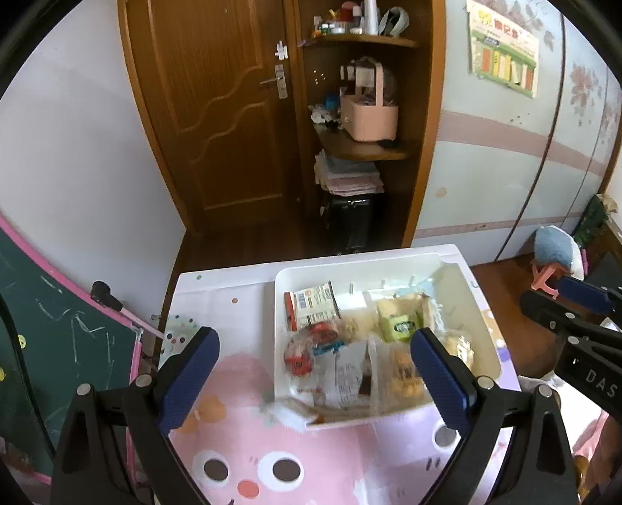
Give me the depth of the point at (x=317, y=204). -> 1.543 m
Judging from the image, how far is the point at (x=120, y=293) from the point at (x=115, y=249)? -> 0.191 m
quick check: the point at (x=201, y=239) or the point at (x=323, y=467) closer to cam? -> The point at (x=323, y=467)
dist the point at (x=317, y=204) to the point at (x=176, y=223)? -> 0.936 m
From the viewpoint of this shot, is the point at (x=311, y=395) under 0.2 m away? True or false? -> False
